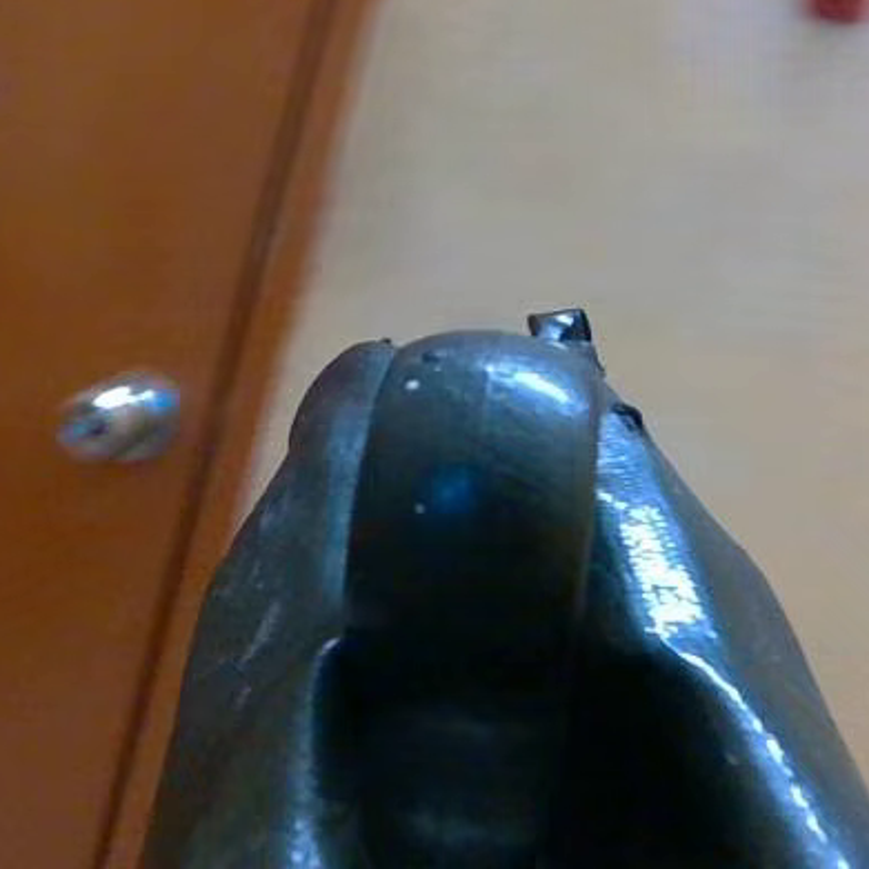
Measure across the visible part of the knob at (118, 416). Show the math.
True size ≈ 5.4 cm
Edge pixels: (118, 378), (118, 461)
Size in the image = 461 - 378 = 83 px
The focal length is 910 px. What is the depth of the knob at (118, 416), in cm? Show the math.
Distance = focal length × true size / size in the image = 910 × 5.4 / 83 = 59.2 cm
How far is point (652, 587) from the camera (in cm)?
6.1
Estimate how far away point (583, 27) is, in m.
0.548
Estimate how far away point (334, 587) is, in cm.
6.1
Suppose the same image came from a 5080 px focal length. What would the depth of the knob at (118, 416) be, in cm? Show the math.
Distance = focal length × true size / size in the image = 5080 × 5.4 / 83 = 330.5 cm
